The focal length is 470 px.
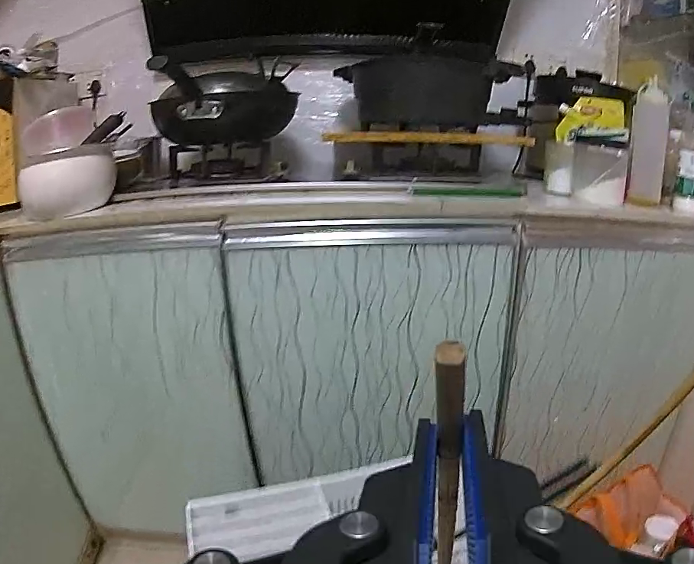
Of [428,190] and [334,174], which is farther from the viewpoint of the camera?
[334,174]

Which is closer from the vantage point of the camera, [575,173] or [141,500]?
[575,173]

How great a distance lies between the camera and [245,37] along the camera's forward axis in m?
1.06

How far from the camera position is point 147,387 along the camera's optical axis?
76.5 centimetres

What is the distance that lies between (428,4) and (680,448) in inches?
46.48

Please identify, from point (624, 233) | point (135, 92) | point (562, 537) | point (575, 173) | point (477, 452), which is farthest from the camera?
point (135, 92)

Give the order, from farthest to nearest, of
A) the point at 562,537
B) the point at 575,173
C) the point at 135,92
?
1. the point at 135,92
2. the point at 575,173
3. the point at 562,537

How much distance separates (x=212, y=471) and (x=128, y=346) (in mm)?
285

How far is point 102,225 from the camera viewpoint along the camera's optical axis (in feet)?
2.22

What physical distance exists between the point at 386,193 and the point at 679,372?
2.233 ft

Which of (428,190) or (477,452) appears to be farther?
(428,190)

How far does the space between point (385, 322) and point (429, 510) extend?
25.66 inches

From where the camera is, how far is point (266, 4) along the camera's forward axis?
982 millimetres

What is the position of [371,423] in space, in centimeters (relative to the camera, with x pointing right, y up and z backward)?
(3.8, -24.4, -79.2)

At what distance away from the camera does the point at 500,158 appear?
115.9 cm

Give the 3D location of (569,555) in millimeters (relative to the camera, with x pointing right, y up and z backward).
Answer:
(34, -44, -59)

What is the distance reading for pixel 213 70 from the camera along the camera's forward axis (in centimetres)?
112.6

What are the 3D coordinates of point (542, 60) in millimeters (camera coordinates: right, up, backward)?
(503, 623, -1108)

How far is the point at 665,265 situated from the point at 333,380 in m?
0.61

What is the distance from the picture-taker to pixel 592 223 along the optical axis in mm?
665

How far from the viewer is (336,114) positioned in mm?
1174

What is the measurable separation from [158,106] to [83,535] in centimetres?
92.5

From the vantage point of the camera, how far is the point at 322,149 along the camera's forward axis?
1210 mm
